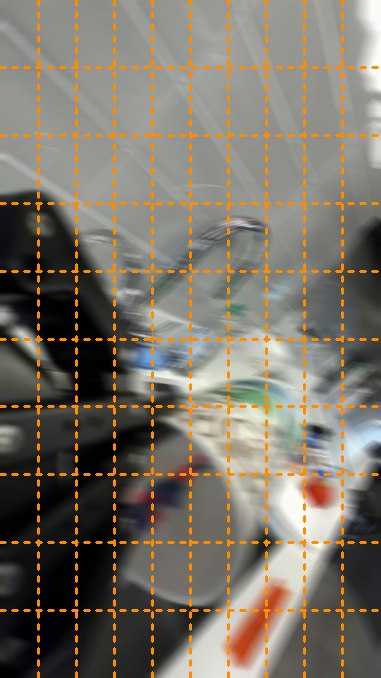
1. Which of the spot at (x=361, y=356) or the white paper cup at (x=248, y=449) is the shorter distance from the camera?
The white paper cup at (x=248, y=449), it seems.
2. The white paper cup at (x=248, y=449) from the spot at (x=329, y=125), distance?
Approximately 75.8 centimetres.
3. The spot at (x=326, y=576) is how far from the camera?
Roughly 276.4 centimetres.
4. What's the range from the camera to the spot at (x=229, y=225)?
Its depth is about 68.7 centimetres.
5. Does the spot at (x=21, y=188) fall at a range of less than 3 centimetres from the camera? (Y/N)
N
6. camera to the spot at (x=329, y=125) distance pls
About 72.2 centimetres from the camera.
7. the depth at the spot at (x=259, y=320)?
Somewhere near 126.4 centimetres.
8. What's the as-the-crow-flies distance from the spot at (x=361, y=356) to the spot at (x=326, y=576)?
About 158.2 centimetres apart.
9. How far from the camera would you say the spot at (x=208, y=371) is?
Around 116.5 centimetres.
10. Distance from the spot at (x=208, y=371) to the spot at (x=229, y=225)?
About 56.0 centimetres.
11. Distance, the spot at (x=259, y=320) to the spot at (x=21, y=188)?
Around 121.7 centimetres.
